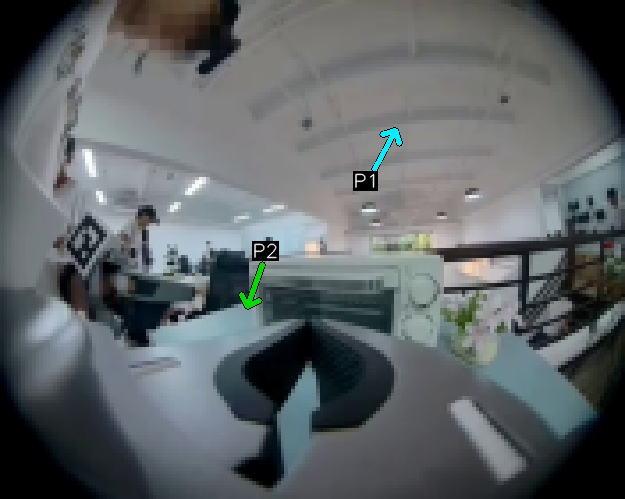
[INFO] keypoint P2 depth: 2.4 ft
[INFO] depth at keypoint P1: 8.0 ft
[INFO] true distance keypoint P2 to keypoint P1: 13.2 ft
